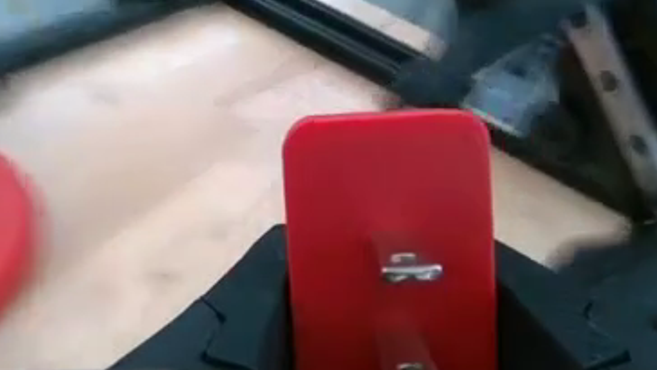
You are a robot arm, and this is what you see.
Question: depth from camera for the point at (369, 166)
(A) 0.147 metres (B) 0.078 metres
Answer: (B) 0.078 metres

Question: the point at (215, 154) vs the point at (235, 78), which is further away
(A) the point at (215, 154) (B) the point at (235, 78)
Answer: (B) the point at (235, 78)

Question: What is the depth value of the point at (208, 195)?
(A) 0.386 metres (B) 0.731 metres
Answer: (A) 0.386 metres

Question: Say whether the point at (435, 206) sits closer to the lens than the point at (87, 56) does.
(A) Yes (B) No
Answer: (A) Yes

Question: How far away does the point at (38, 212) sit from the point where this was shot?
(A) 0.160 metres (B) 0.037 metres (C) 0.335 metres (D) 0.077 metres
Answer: (C) 0.335 metres

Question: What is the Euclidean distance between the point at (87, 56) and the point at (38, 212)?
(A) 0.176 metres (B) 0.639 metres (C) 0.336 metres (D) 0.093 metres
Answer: (A) 0.176 metres

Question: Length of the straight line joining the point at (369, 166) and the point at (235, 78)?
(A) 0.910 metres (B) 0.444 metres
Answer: (B) 0.444 metres

